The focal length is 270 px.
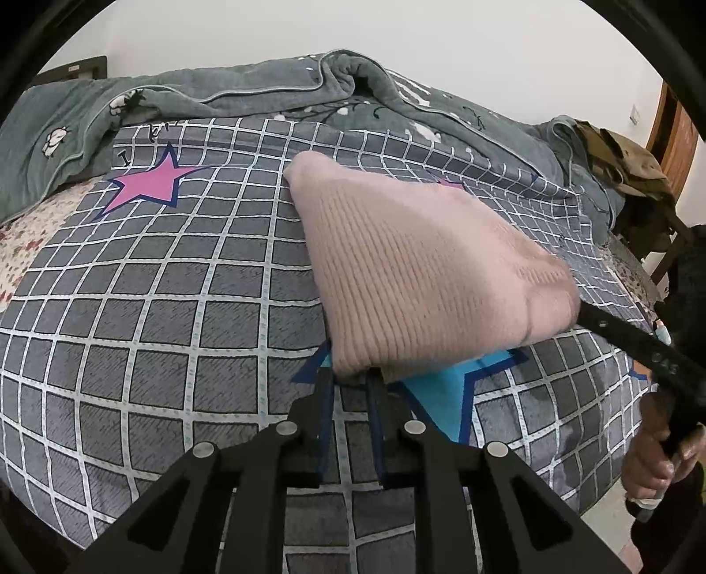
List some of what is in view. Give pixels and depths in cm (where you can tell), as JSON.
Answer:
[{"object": "tan garment", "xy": [627, 163]}, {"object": "rumpled grey-green blanket", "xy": [265, 93], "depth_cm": 34.2}, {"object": "folded pink knit sweater", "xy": [414, 273], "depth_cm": 13.6}, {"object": "grey checked bedspread", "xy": [132, 309], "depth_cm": 14.2}]

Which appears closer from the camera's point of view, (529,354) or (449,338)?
(449,338)

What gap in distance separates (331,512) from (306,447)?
0.229 feet

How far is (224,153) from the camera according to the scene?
0.338m

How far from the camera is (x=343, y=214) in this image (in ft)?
0.544

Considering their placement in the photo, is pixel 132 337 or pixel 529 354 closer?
pixel 132 337

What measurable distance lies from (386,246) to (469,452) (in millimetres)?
110

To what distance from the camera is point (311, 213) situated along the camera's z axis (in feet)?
0.606

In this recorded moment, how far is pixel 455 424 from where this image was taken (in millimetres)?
143

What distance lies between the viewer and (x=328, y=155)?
0.398m

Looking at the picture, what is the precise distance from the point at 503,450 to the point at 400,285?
8.9 centimetres

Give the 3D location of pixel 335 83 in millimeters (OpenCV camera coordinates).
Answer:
(-25, -398, 362)

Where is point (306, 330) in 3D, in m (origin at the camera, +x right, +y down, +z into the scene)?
(-0.027, 0.014, 0.167)

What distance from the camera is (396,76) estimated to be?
18.31 inches

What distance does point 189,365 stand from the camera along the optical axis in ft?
0.436

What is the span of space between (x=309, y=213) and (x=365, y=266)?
0.261ft

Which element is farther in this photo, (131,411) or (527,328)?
(527,328)

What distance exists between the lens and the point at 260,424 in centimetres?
12.5
